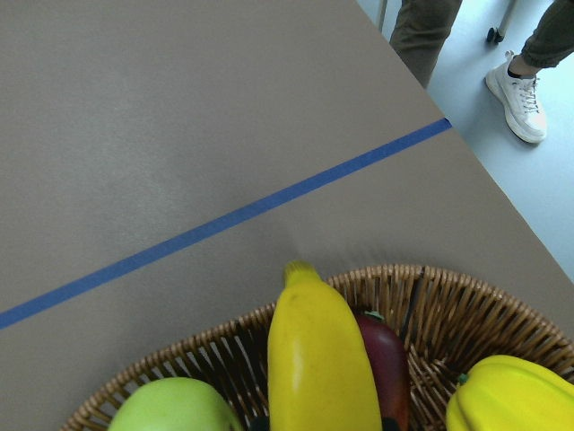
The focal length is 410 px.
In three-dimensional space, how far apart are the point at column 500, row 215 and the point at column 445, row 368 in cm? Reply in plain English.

The Euclidean distance from the point at column 500, row 215 to the point at column 445, row 368 measures 11.7 cm.

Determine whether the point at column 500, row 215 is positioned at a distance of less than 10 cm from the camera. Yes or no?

No.

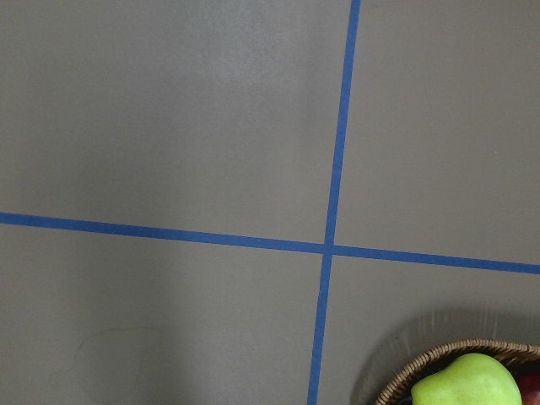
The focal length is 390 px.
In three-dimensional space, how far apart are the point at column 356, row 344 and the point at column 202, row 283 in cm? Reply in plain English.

The Euclidean distance from the point at column 356, row 344 to the point at column 202, row 283 measures 16.9 cm.

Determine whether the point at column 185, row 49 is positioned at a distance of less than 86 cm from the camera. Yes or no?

Yes.

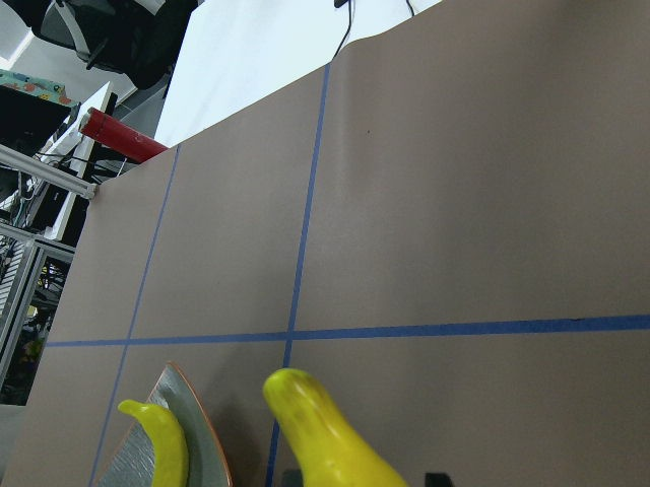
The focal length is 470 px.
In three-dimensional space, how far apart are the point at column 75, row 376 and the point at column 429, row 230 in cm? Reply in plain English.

The Euclidean distance from the point at column 75, row 376 to the point at column 429, row 230 measures 77.7 cm.

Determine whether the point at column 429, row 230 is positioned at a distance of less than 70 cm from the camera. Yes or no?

Yes.

